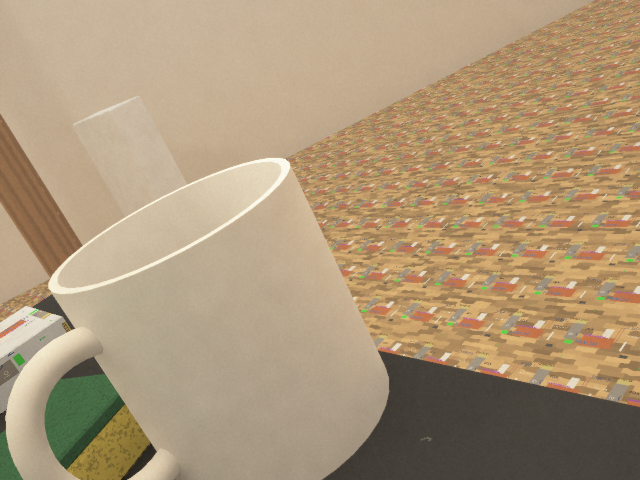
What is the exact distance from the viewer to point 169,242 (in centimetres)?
25.7

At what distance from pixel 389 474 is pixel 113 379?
0.091 metres

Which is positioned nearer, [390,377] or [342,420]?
[342,420]

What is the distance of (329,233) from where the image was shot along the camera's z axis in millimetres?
2391

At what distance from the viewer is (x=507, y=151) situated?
2371 millimetres

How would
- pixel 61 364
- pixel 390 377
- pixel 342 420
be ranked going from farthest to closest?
1. pixel 390 377
2. pixel 342 420
3. pixel 61 364

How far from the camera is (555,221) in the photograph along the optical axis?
5.694 ft

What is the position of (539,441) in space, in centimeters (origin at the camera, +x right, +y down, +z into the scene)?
(6.2, 5.7, 18.0)

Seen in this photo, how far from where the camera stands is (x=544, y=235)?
1692mm

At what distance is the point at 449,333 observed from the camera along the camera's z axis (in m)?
1.472

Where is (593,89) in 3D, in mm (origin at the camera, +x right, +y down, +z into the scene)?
(1116, -614, 2589)

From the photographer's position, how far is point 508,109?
9.304 feet

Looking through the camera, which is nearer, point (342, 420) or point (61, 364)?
point (61, 364)

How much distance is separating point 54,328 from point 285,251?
24.7 cm

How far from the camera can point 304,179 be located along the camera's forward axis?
3241mm

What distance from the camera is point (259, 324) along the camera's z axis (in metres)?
0.186

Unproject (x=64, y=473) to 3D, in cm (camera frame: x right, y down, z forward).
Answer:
(-7.4, 6.7, 18.3)

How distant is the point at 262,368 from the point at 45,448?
64mm

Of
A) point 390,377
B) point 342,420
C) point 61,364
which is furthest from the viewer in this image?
point 390,377

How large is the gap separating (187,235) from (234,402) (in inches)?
3.56

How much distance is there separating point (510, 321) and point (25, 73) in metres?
2.981

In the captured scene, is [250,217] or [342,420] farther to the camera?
[342,420]

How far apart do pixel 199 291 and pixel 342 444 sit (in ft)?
0.236
